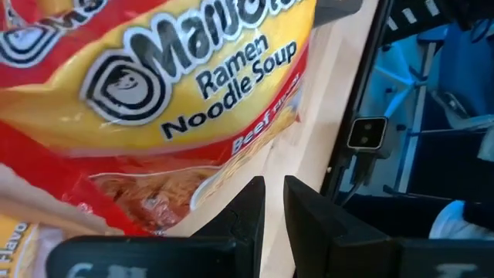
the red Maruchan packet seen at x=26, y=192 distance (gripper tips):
0.16 m
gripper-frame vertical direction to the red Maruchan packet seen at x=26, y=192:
down
